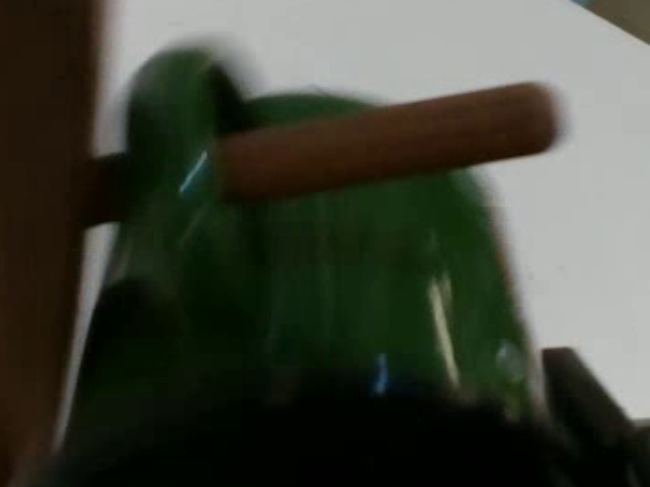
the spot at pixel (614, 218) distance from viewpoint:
21.9 inches.
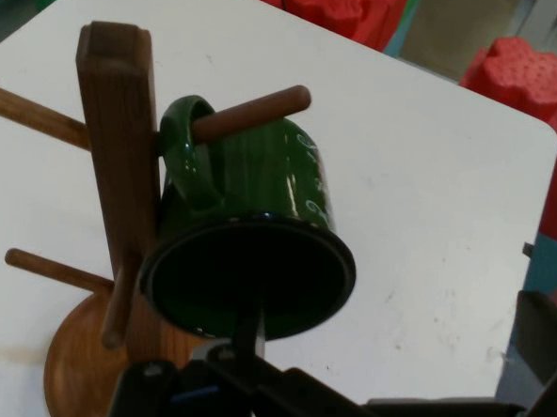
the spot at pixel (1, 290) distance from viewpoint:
18.5 inches.
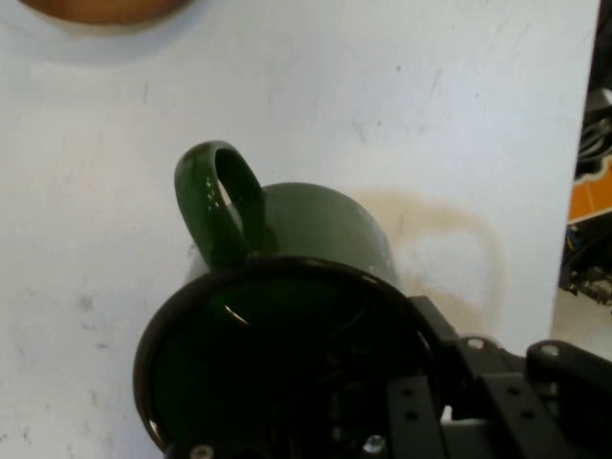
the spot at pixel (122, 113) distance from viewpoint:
12.5 inches.
